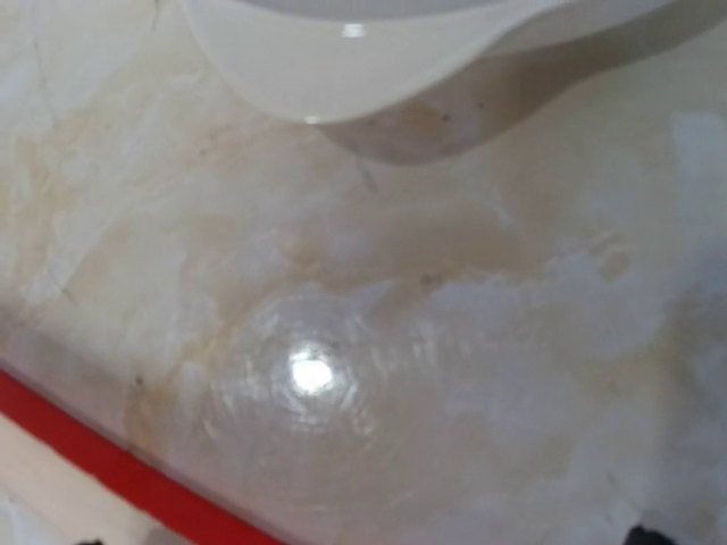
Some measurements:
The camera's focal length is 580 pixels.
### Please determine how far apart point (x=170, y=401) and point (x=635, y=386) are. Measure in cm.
roughly 9.8 cm

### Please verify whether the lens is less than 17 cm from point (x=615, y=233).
yep

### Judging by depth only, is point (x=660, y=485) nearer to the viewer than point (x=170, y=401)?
yep

